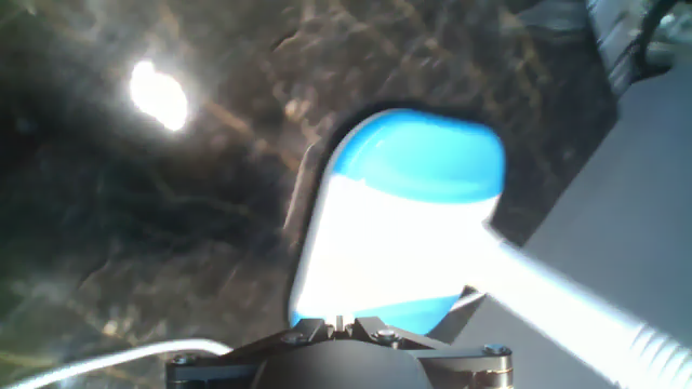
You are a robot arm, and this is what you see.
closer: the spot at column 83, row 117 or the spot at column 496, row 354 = spot at column 496, row 354
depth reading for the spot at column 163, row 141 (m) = 0.226
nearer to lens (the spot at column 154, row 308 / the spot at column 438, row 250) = spot at column 154, row 308
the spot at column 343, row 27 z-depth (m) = 0.255
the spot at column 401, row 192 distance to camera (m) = 0.292
